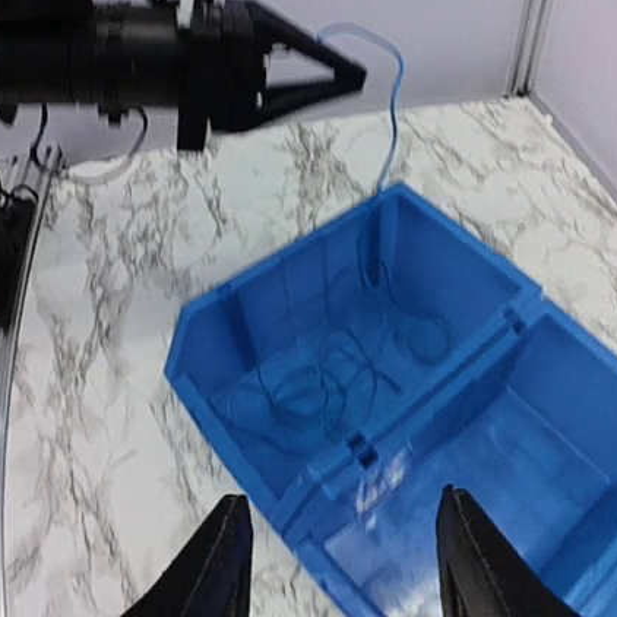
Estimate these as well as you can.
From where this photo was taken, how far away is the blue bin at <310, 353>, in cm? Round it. 43 cm.
